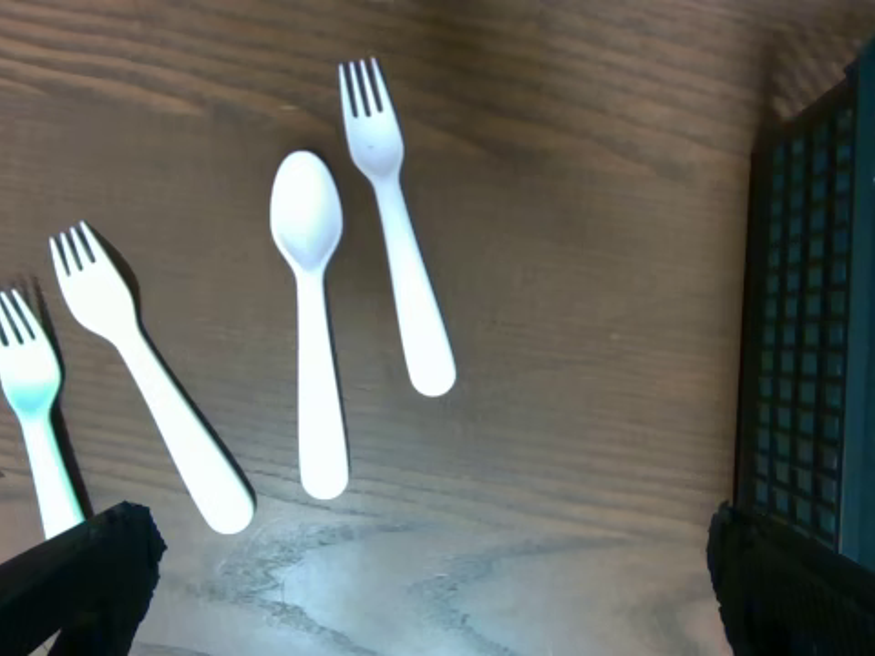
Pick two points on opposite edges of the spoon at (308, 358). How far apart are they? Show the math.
Real size ≈ 16.1 cm
Endpoints: (304, 151), (312, 496)
Size in the image = √((312 − 304)² + (496 − 151)²) = 345 px
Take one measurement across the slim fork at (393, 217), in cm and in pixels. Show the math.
Real size ≈ 16.4 cm
Endpoints: (355, 63), (438, 393)
Size in the image = √((438 − 355)² + (393 − 63)²) = 340 px
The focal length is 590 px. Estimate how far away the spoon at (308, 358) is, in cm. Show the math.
Distance from the camera = focal length × real size ÷ size in the image = 590 × 16.1 ÷ 345 = 27.5 cm
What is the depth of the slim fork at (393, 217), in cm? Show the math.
Distance from the camera = focal length × real size ÷ size in the image = 590 × 16.4 ÷ 340 = 28.5 cm
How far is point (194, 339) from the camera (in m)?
0.277
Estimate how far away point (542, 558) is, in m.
0.287
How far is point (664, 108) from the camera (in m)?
0.299
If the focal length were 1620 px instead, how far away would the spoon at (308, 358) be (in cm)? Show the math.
Distance from the camera = focal length × real size ÷ size in the image = 1620 × 16.1 ÷ 345 = 75.6 cm
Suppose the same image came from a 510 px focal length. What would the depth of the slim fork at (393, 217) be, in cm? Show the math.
Distance from the camera = focal length × real size ÷ size in the image = 510 × 16.4 ÷ 340 = 24.6 cm
